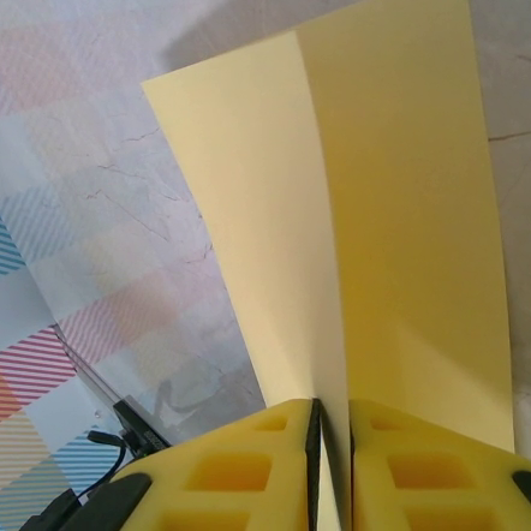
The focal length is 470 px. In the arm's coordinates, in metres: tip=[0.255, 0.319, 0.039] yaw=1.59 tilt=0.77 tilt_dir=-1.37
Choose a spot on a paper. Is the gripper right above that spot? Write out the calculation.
Paper: at (328, 141)
Spot straight below the gripper: (400, 356)
Gap right in the picture ~ -0.022 m
Gap up in the picture ~ 0.045 m
Picture right, in the arm's axes = (cos(yaw), sin(yaw)) = (cos(1.59), sin(1.59)) = (-0.019, 1.000)
Picture up, in the arm's axes = (-sin(yaw), cos(yaw)) = (-1.000, -0.019)
Move = gap right * picture right + gap up * picture up = -0.022 * (-0.019, 1.000) + 0.045 * (-1.000, -0.019) = (-0.045, -0.023) m
Target = tip + move = (0.255, 0.319) + (-0.045, -0.023) = (0.210, 0.296) m
Length of the move = sqrt((-0.045)**2 + (-0.023)**2) = 0.051 m
Lined up (within 0.02 m)? 0.051 >= 0.02, so no
